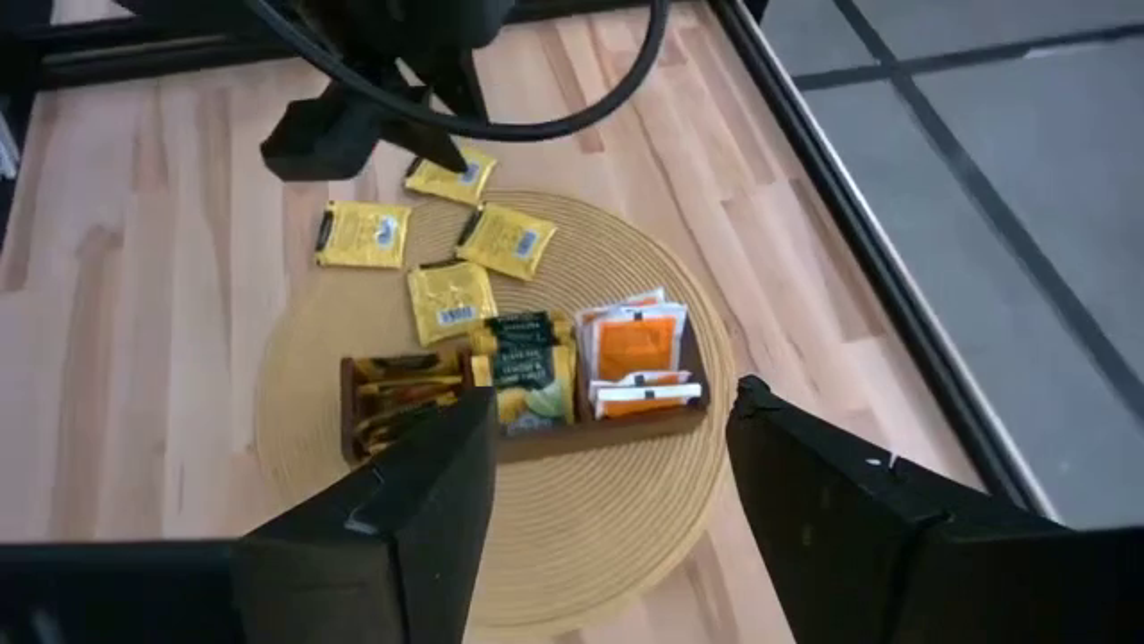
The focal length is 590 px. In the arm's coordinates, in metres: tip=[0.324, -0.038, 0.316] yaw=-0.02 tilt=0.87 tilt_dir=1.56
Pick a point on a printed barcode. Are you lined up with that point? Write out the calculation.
Printed barcode: at (458, 315)
Going straight down, the gripper lands at: (587, 581)
Error right in the picture ≈ -0.102 m
Error up in the picture ≈ 0.197 m
Picture right, in the arm's axes = (cos(yaw), sin(yaw)) = (cos(-0.02), sin(-0.02)) = (1.000, -0.020)
Picture up, in the arm's axes = (-sin(yaw), cos(yaw)) = (0.020, 1.000)
Move = error right · picture right + error up · picture up = -0.102 · (1.000, -0.020) + 0.197 · (0.020, 1.000) = (-0.098, 0.199) m
New position = tip + move = (0.324, -0.038) + (-0.098, 0.199) = (0.226, 0.161) m
Distance to move = √((-0.098)² + 0.199²) = 0.222 m
Lined up (within 0.02 m)? 0.222 ≥ 0.02, so no
